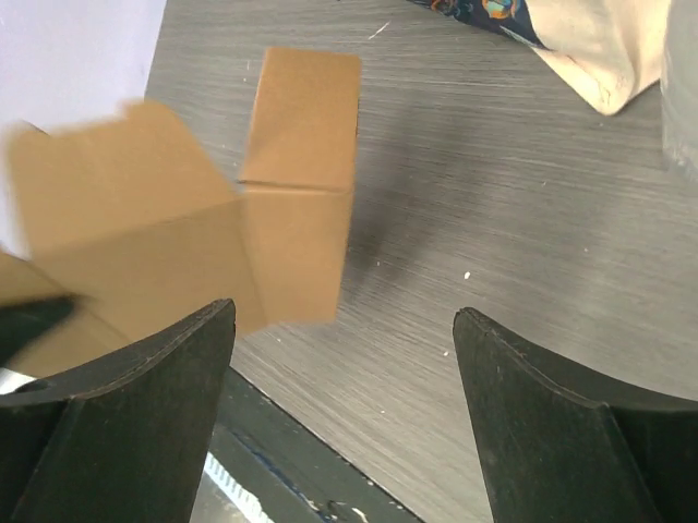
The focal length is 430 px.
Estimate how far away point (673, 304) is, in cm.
24.4
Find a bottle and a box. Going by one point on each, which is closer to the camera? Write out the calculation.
Bottle: at (677, 108), depth ≈ 21.9 cm
Box: at (136, 228), depth ≈ 17.8 cm
Depths: 17.8 < 21.9
Answer: box
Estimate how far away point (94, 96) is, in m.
0.651
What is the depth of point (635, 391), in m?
0.076
